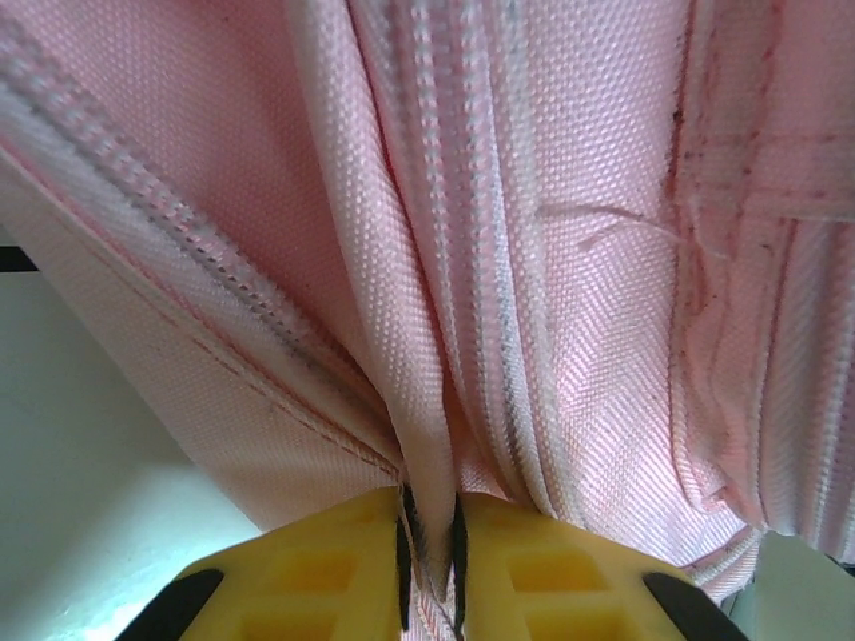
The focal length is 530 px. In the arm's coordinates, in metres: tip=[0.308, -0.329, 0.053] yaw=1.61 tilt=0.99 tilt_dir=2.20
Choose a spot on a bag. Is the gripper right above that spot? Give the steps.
Bag: at (515, 250)
Going straight down, the gripper lands at: (432, 515)
Gap right in the picture ≈ -0.006 m, ignoring height (the point only appears right of the landing spot because of the viewpoint)
Gap up in the picture ≈ 0.044 m
Picture right, in the arm's axes = (cos(yaw), sin(yaw)) = (cos(1.61), sin(1.61)) = (-0.039, 0.999)
Picture up, in the arm's axes = (-sin(yaw), cos(yaw)) = (-0.999, -0.039)
Move = gap right × picture right + gap up × picture up = -0.006 × (-0.039, 0.999) + 0.044 × (-0.999, -0.039) = (-0.044, -0.008) m
Target = tip + move = (0.308, -0.329) + (-0.044, -0.008) = (0.264, -0.337) m
Length of the move = √((-0.044)² + (-0.008)²) = 0.045 m
Lined up (within 0.02 m)? 0.045 ≥ 0.02, so no
